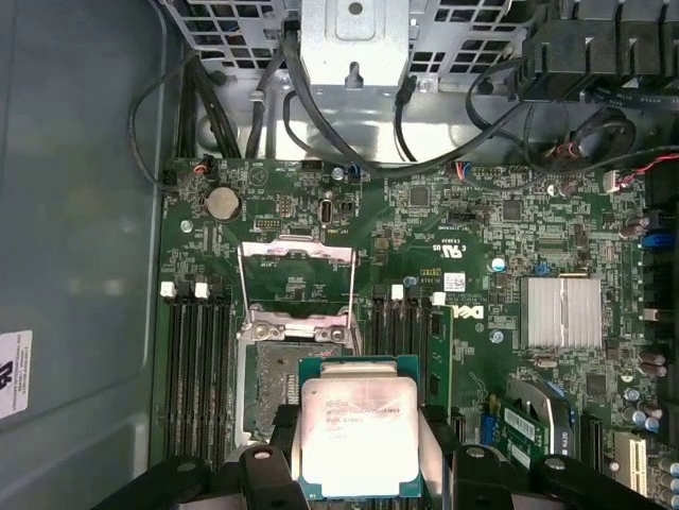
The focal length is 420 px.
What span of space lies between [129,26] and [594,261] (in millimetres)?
302

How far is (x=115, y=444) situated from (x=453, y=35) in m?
0.292

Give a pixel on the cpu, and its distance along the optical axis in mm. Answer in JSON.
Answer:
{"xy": [359, 425], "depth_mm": 148}

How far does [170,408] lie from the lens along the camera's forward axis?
0.838 ft

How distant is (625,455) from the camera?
24.3cm

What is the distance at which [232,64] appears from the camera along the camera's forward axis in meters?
0.272

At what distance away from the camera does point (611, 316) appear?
0.257 meters

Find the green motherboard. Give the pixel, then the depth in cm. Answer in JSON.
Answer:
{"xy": [510, 244], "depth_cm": 26.1}

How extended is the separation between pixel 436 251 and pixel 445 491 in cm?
16.9

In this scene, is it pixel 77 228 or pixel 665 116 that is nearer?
pixel 77 228

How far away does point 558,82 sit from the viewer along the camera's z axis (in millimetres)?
200

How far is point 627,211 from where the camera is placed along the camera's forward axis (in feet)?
0.858

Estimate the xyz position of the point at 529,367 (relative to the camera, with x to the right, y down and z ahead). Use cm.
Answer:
(11.8, 6.5, 25.6)

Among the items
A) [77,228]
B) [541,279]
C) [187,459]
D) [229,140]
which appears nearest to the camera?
[187,459]

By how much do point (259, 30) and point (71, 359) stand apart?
0.195 m

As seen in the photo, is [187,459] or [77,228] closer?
[187,459]

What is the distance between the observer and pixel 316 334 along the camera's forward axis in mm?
254

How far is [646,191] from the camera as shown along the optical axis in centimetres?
26.1

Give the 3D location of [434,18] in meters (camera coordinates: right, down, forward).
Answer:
(0.052, -0.128, 0.221)
